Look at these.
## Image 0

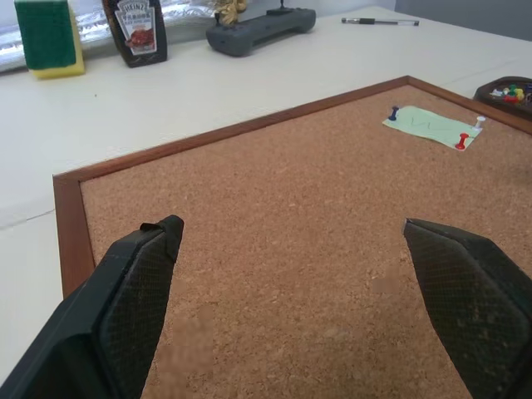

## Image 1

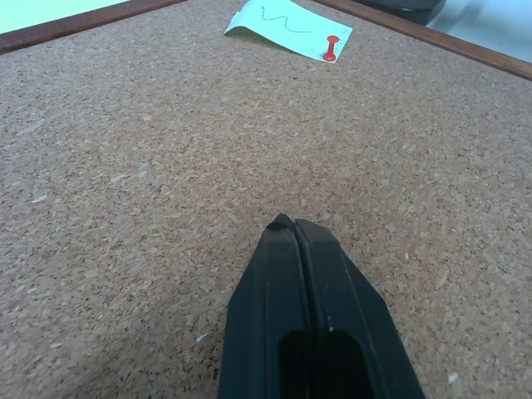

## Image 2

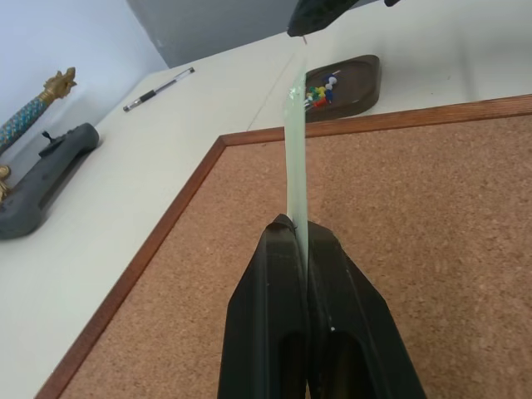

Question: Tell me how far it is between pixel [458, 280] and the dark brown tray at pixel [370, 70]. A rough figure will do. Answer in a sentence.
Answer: It's about 221 mm.

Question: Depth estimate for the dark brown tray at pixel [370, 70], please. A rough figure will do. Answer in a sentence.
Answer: It's 300 mm away.

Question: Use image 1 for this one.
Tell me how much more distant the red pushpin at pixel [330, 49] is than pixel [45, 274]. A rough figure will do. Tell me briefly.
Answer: 102 mm, approximately.

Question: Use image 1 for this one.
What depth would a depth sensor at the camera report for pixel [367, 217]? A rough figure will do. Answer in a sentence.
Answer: I'd say 116 mm.

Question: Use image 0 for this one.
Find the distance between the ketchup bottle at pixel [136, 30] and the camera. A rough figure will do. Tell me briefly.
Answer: Roughly 463 mm from the viewpoint.

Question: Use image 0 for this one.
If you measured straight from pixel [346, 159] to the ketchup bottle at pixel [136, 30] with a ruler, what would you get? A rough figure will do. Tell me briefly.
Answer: approx 383 mm

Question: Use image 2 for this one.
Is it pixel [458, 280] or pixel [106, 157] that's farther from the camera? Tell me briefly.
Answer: Pixel [106, 157], I'd say.

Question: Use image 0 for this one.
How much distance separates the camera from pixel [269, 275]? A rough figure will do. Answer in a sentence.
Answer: It's roughly 183 mm from the lens.

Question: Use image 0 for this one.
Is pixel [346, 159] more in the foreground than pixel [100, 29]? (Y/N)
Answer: Y

